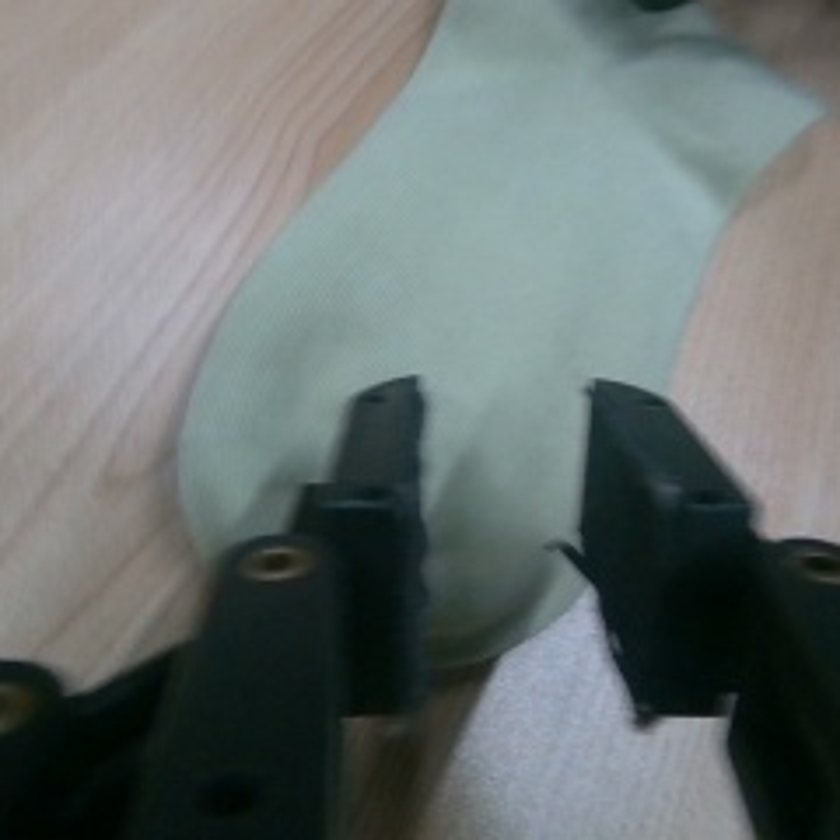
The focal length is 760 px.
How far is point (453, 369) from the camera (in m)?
0.12
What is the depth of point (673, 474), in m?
0.08
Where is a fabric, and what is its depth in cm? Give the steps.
Location: (481, 267)
Opposite edges: (305, 211), (662, 388)
Size in the image = √((662 - 305)² + (388 - 211)²) = 398 px
Actual size ≈ 7.4 cm
Depth = focal length × actual size / size in the image = 760 × 7.4 / 398 = 14.1 cm
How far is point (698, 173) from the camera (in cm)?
17.0
